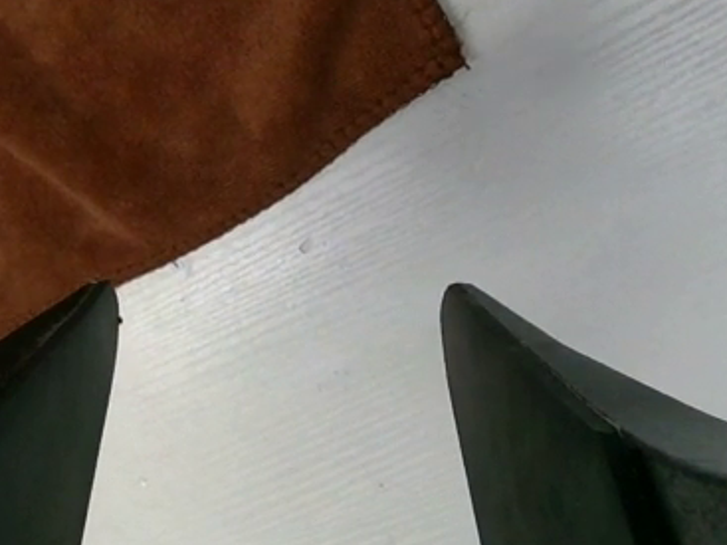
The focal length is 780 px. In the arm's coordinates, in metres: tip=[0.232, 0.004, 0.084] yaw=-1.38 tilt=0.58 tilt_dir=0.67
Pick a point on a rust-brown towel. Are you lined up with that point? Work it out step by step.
Rust-brown towel: at (12, 2)
Where the gripper would land: (357, 180)
Offset right in the image ~ -0.096 m
Offset up in the image ~ 0.046 m
Image right, in the arm's axes = (cos(yaw), sin(yaw)) = (cos(-1.38), sin(-1.38)) = (0.190, -0.982)
Image up, in the arm's axes = (-sin(yaw), cos(yaw)) = (0.982, 0.190)
Move = offset right * image right + offset up * image up = -0.096 * (0.190, -0.982) + 0.046 * (0.982, 0.190) = (0.027, 0.103) m
New position = tip + move = (0.232, 0.004) + (0.027, 0.103) = (0.259, 0.107) m
Length of the move = sqrt(0.027**2 + 0.103**2) = 0.106 m
Lined up (within 0.02 m)? 0.106 >= 0.02, so no
